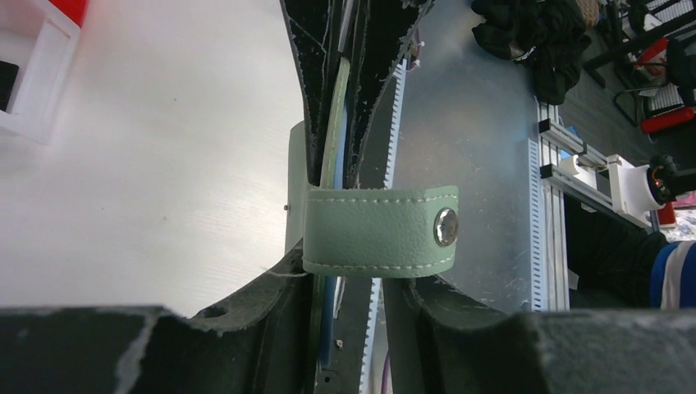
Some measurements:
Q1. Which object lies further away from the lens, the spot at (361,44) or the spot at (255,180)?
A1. spot at (255,180)

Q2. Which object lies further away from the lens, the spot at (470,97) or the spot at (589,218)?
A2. spot at (589,218)

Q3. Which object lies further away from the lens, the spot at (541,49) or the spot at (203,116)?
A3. spot at (541,49)

